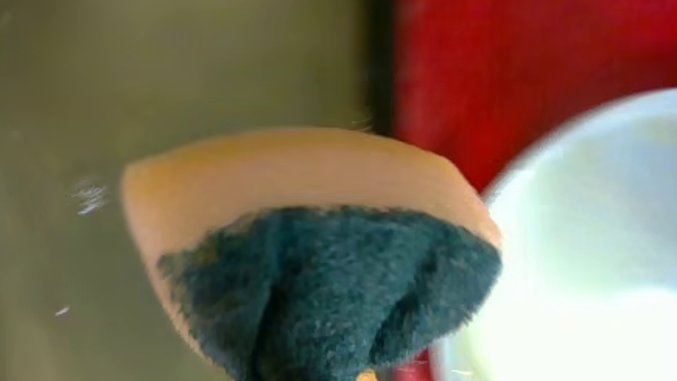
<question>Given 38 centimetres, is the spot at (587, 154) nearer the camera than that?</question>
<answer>Yes</answer>
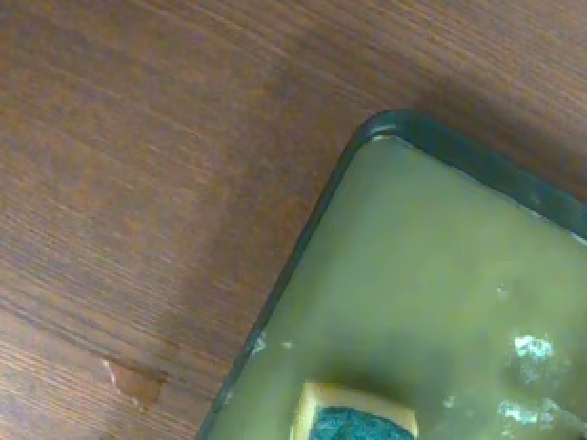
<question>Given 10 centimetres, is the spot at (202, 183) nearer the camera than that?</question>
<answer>No</answer>
